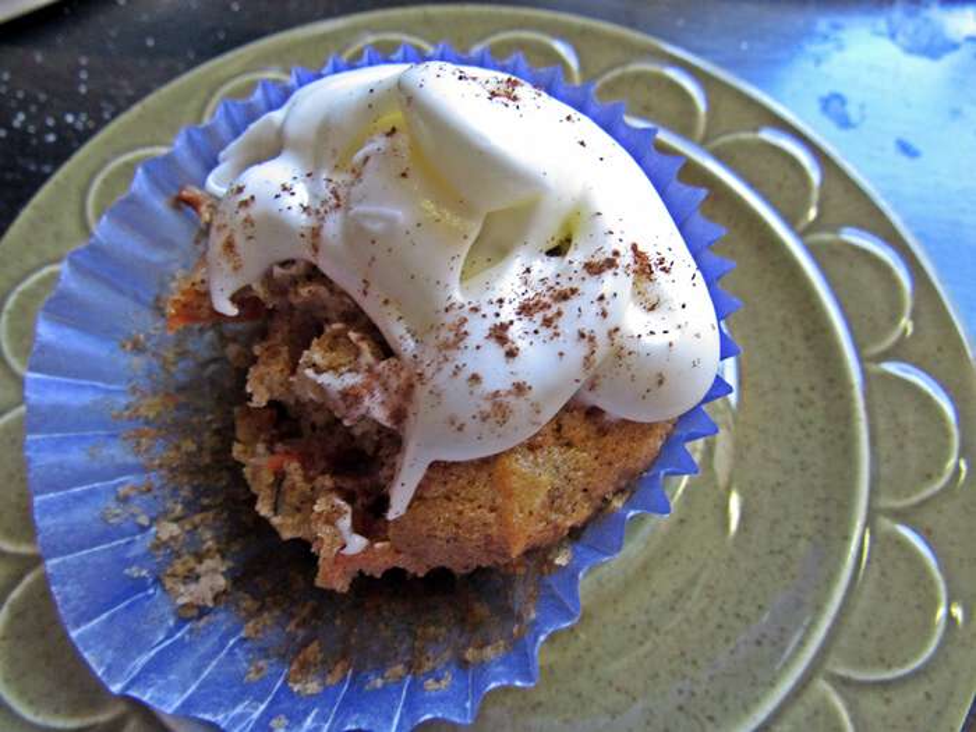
* **distance camera to the bite-taken cake:** 16.4 cm
* **est. distance the blue cupcake liner located at column 109, row 463 to the bite-taken cake located at column 445, row 318:** 5.9 cm
* **more remote of the point at column 746, row 289 and the point at column 413, row 533:** the point at column 746, row 289
* **the blue cupcake liner depth estimate:** 19.1 cm
* **the point at column 301, row 202 depth value:** 17.3 cm
